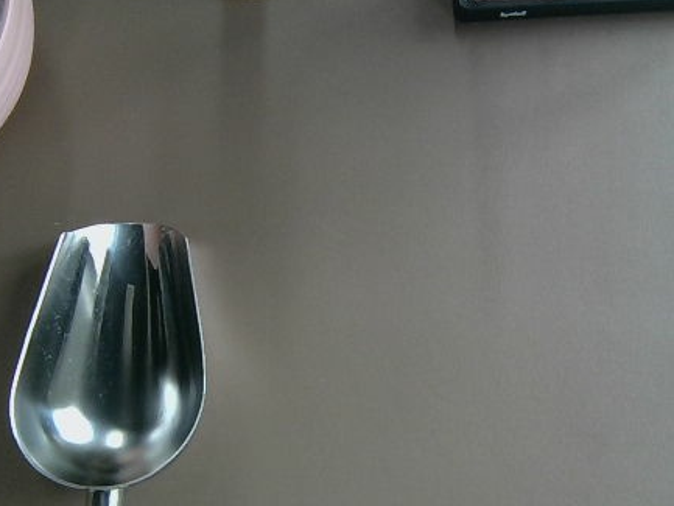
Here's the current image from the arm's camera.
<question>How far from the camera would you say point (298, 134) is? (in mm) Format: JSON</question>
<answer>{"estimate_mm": 435}</answer>
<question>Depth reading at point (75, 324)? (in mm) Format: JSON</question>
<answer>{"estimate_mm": 395}</answer>
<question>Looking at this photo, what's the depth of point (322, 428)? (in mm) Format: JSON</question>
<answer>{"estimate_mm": 406}</answer>
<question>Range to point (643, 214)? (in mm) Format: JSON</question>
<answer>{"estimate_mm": 425}</answer>
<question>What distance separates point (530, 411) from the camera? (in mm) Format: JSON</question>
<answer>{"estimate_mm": 406}</answer>
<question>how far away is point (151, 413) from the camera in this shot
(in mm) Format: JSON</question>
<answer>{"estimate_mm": 389}</answer>
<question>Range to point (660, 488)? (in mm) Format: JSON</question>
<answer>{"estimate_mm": 398}</answer>
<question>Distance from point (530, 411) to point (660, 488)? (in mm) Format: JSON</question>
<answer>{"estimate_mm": 87}</answer>
